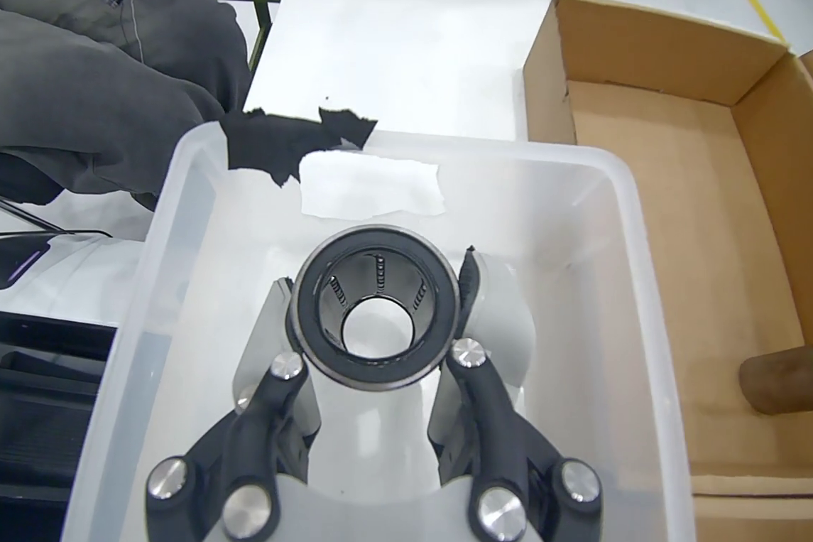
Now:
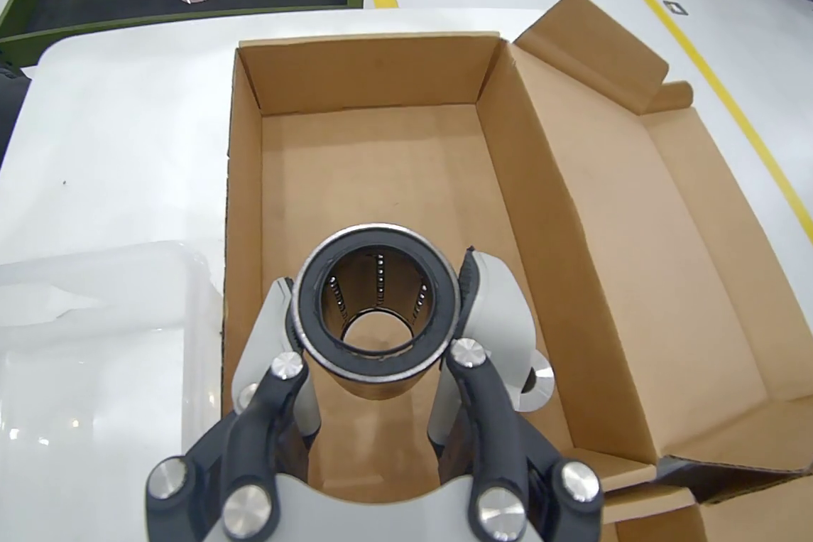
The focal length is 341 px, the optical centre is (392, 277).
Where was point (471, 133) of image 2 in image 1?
[731, 135]
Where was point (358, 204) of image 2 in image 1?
hidden
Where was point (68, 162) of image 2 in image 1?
[333, 80]
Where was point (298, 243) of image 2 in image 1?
hidden
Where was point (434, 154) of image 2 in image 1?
[698, 146]
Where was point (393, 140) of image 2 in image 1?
[657, 124]
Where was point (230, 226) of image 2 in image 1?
hidden
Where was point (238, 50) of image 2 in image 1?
[555, 1]
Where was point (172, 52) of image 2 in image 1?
out of view
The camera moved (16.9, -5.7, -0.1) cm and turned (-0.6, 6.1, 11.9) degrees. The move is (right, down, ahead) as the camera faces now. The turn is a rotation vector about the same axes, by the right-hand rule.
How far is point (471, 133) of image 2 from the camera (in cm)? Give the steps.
Match in image 1: (731, 135)
Lens distortion: too large to triangulate
Estimated depth: about 31.3 cm
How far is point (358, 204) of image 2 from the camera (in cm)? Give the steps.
Match in image 1: hidden, so can't triangulate
Estimated depth: about 28.0 cm
